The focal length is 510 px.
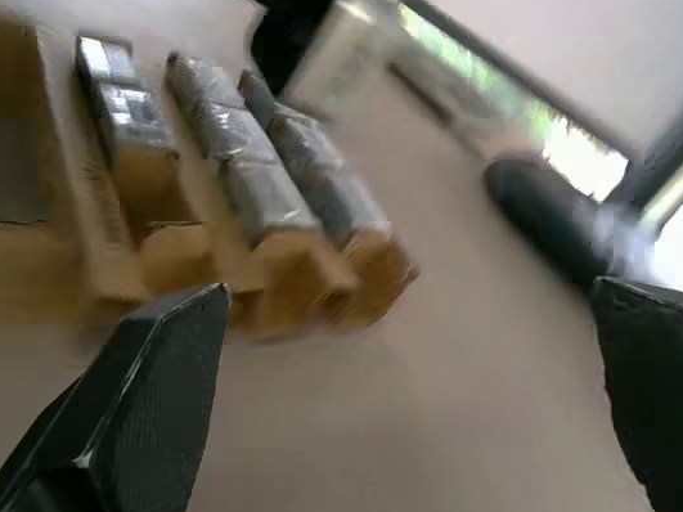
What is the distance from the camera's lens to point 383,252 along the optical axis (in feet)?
0.818

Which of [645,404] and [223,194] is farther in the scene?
[223,194]

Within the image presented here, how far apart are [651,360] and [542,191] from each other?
420 mm

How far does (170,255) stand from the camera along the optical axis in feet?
0.615

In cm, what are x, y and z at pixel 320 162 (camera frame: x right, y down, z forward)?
(-1.0, -4.7, 26.0)

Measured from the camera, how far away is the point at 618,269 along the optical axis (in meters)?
0.396

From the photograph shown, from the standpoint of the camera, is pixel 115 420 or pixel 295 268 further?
pixel 295 268

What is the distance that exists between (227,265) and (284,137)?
0.104m

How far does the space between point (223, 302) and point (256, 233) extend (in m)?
0.110

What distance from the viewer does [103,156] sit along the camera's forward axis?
20.3 centimetres

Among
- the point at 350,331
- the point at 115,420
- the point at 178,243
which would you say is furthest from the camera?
the point at 350,331

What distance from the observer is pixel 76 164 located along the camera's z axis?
189mm

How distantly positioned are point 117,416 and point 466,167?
1.620ft

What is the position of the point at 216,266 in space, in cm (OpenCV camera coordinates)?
(-4.7, 0.4, 19.2)

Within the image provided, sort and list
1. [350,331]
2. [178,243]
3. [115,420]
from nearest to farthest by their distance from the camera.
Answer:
[115,420] < [178,243] < [350,331]

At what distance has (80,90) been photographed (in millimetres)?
229

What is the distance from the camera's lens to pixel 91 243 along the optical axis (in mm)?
165

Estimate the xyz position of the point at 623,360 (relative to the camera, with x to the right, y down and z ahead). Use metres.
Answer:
(0.049, 0.018, 0.087)

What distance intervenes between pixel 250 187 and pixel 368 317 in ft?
0.291

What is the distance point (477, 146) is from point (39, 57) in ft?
1.495

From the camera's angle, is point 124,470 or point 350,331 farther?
point 350,331

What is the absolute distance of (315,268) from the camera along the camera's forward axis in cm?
22.4

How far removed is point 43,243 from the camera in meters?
0.164
